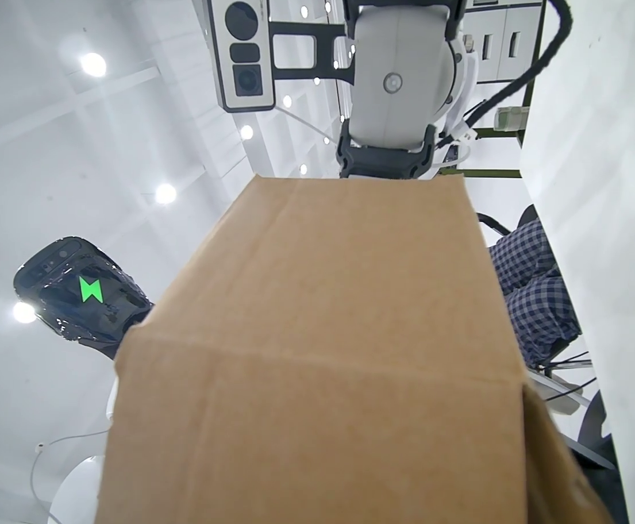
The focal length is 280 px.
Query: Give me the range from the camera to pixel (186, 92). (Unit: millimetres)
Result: About 3999 mm.
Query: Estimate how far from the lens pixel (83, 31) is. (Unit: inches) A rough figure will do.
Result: About 128 in.
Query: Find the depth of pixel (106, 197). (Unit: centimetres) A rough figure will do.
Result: About 378 cm.
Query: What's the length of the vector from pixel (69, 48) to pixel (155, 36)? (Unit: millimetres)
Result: About 1076 mm.
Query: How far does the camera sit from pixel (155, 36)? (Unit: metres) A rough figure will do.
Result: About 3.58 m.
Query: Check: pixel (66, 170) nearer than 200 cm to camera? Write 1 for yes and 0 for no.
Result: 0
